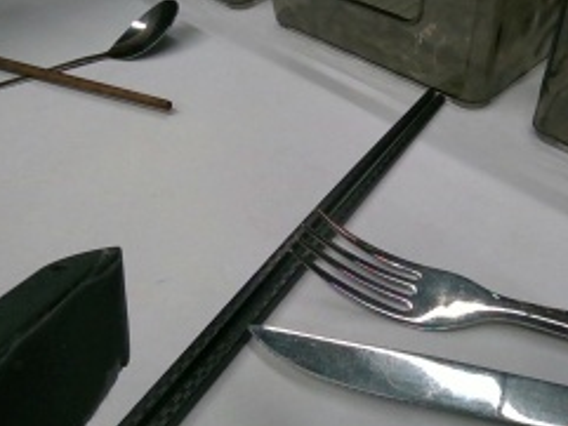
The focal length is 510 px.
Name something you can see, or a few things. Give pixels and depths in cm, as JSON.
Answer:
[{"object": "black chopstick", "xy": [293, 267], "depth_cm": 18.2}, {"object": "fork", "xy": [432, 290], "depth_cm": 16.4}, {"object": "knife", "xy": [411, 375], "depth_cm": 14.4}]

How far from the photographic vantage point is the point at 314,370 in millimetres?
151

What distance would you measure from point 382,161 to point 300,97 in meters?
0.065

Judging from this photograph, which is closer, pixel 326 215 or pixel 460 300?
pixel 460 300

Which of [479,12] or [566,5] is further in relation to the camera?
[479,12]

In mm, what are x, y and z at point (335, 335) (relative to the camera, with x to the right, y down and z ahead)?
(17, 39, 161)

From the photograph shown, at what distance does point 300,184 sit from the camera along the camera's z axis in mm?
211

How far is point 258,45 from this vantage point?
0.982ft

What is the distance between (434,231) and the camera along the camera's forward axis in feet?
0.600

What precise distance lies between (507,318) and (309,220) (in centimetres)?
7.9

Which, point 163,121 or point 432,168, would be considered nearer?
point 432,168

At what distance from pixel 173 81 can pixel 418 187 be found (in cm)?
15.6

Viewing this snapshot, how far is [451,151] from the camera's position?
212 mm

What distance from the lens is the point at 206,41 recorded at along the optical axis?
314 millimetres

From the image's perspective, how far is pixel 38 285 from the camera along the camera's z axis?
0.073m

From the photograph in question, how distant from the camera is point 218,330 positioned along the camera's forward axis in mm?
168

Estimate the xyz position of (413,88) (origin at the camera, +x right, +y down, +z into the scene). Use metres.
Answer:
(0.063, -0.060, 0.246)

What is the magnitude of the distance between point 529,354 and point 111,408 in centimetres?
12.5
